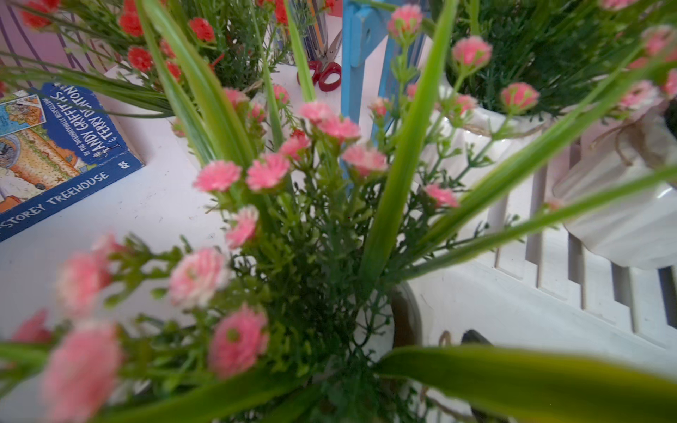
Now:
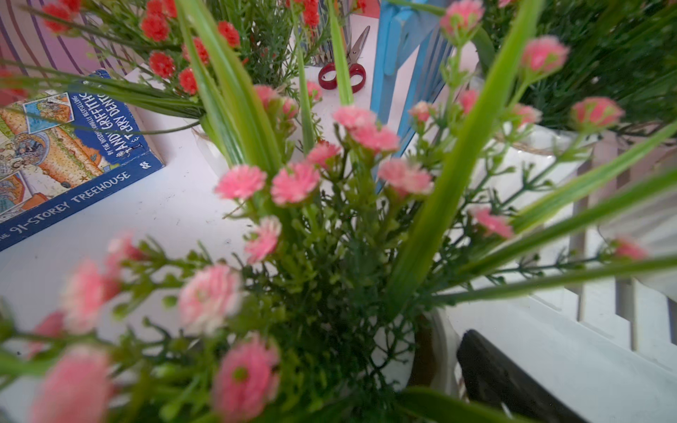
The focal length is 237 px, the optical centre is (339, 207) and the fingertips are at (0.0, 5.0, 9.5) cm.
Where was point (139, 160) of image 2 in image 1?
[117, 160]
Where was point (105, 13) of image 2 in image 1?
[82, 11]
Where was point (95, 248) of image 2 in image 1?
[78, 248]
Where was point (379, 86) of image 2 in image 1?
[347, 79]
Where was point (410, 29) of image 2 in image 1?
[371, 25]
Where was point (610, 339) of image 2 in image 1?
[563, 301]
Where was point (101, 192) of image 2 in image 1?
[78, 193]
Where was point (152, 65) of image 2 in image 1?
[131, 59]
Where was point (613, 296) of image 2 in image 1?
[566, 264]
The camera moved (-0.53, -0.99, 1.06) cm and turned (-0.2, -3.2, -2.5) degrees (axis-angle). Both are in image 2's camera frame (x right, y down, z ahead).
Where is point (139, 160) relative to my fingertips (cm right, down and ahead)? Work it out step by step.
Same point in image 1: (117, 160)
Lens distortion: small
With the camera's turn undone = (117, 160) rotated by (0.2, 3.2, 2.5) degrees = (143, 153)
Shift in y = 153 - 160 = -7 px, too small to triangulate
Depth ≈ 22.6 cm
Right of the camera ≈ -19.1 cm
Down from the camera ≈ -4.3 cm
Offset = (right, down, depth) - fingertips = (-19.1, -4.3, 22.6) - (0.0, 5.0, 9.5) = (-19.1, -9.3, 13.1) cm
Would closing now pinch that exact spot? no
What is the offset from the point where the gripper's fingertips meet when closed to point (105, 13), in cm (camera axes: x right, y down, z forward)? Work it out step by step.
Same point in image 1: (82, 11)
Lens distortion: small, but non-square pixels can throw off triangulation
Depth ≈ 9.4 cm
Right of the camera ≈ -9.4 cm
Down from the camera ≈ -7.3 cm
Offset = (right, down, depth) - fingertips = (-9.4, -7.3, 9.4) - (0.0, 5.0, 9.5) = (-9.4, -12.3, -0.1) cm
Would closing now pinch that exact spot? no
